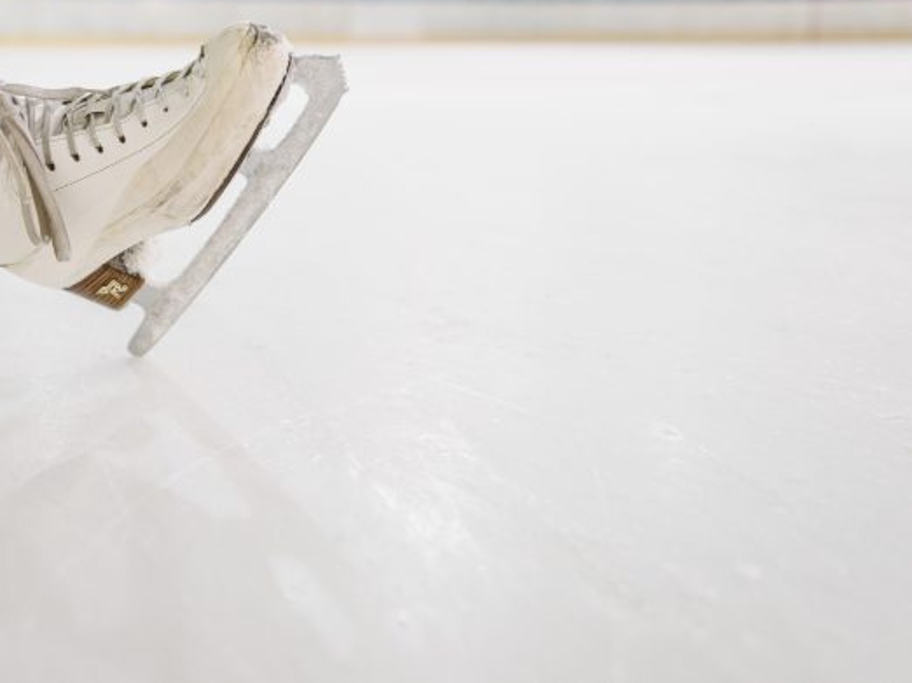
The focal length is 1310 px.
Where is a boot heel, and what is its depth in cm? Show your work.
Position in the image: (109, 285)
Edges: (67, 289), (142, 283)
Size in pixels = sqrt((142 - 67)**2 + (289 - 283)**2) = 75 px
Physical size ~ 5.8 cm
Depth = focal length * physical size / size in pixels = 1310 * 5.8 / 75 = 101.3 cm
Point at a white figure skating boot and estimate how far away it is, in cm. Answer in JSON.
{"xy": [95, 161], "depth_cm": 94.3}
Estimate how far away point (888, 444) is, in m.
0.855
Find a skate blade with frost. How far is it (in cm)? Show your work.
Position in the image: (234, 220)
Edges: (130, 350), (343, 70)
Size in pixels = sqrt((343 - 130)**2 + (350 - 70)**2) = 352 px
Physical size ~ 27.3 cm
Depth = focal length * physical size / size in pixels = 1310 * 27.3 / 352 = 101.6 cm
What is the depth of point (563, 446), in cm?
86.8
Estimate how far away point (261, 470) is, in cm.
84.3
